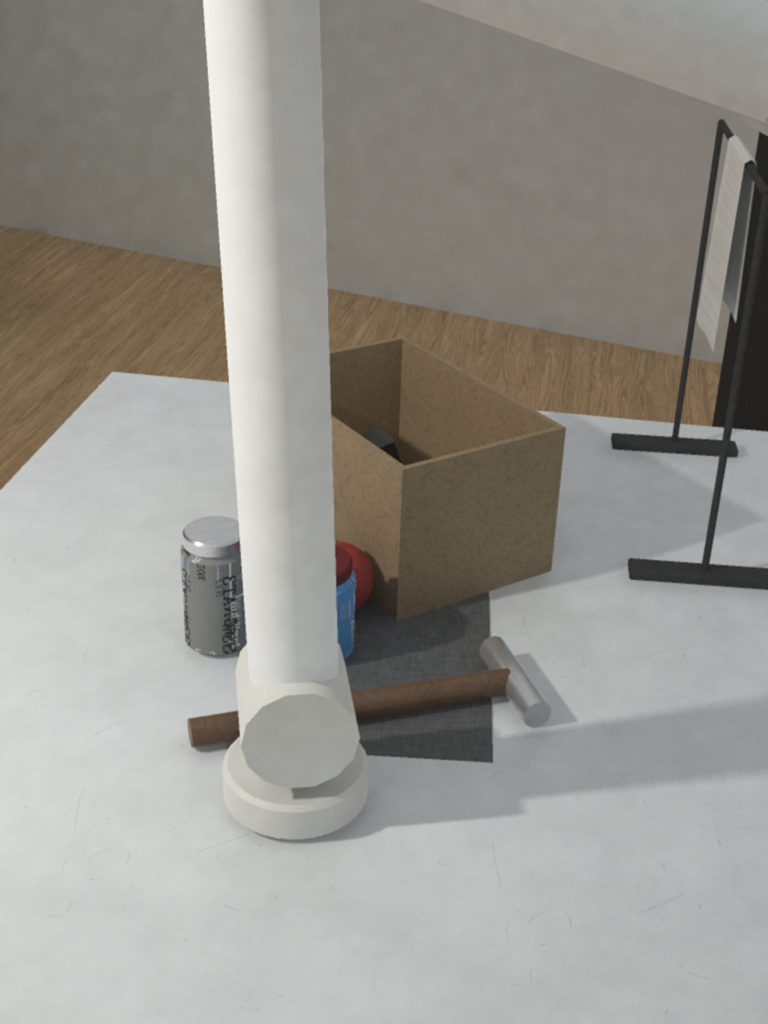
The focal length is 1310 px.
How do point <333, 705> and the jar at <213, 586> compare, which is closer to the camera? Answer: Point <333, 705>
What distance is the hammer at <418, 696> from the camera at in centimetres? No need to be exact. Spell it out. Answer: One hundred seventeen centimetres
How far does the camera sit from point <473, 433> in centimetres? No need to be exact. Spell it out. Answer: One hundred forty-seven centimetres
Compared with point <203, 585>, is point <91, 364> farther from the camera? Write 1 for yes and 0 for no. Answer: 1
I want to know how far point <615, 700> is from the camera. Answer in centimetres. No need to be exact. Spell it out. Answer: One hundred twenty-one centimetres
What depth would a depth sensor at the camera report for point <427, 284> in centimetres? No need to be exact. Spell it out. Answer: Four hundred sixteen centimetres
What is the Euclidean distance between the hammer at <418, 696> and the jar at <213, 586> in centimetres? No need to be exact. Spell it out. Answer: Twenty-two centimetres
